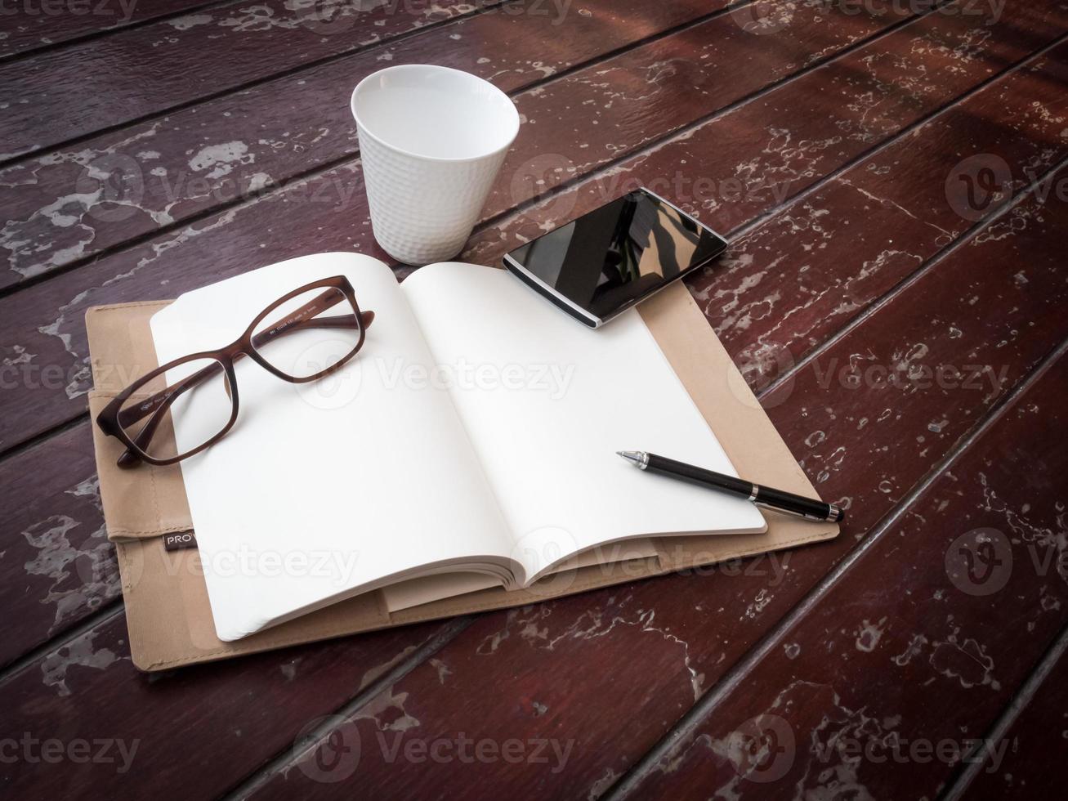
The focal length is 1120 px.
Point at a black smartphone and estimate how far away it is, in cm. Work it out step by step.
Pixel: (615, 255)
Endpoints: (521, 279), (717, 234)
Apparent span = √((717 − 521)² + (279 − 234)²) = 201 px
True span ≈ 10.3 cm
Depth = focal length × true span / apparent span = 1120 × 10.3 / 201 = 57.4 cm
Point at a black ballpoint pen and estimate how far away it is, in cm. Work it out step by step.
Pixel: (736, 487)
Endpoints: (616, 451), (842, 517)
Apparent span = √((842 − 616)² + (517 − 451)²) = 235 px
True span ≈ 10.3 cm
Depth = focal length × true span / apparent span = 1120 × 10.3 / 235 = 49.1 cm
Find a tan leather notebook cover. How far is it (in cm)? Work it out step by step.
Pixel: (181, 577)
Endpoints: (112, 534), (790, 459)
Apparent span = √((790 − 112)² + (534 − 459)²) = 682 px
True span ≈ 28.5 cm
Depth = focal length × true span / apparent span = 1120 × 28.5 / 682 = 46.8 cm
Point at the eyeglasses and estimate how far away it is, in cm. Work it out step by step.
Pixel: (212, 378)
Endpoints: (120, 440), (355, 303)
Apparent span = √((355 − 120)² + (440 − 303)²) = 272 px
True span ≈ 11.6 cm
Depth = focal length × true span / apparent span = 1120 × 11.6 / 272 = 47.8 cm
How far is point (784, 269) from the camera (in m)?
0.618
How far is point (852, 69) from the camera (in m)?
0.772
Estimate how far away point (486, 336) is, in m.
0.516
